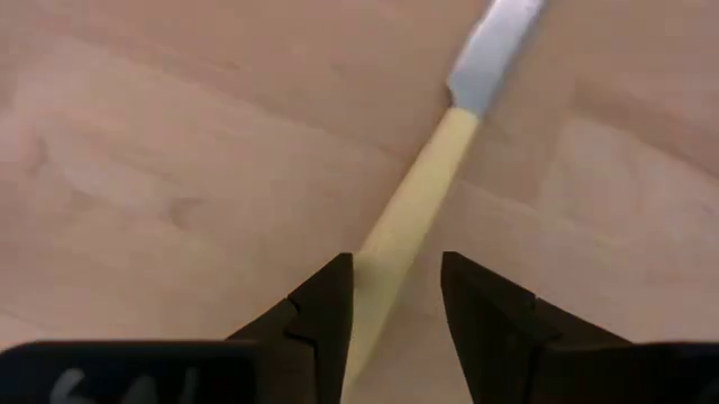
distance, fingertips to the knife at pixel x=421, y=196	0.02 m.
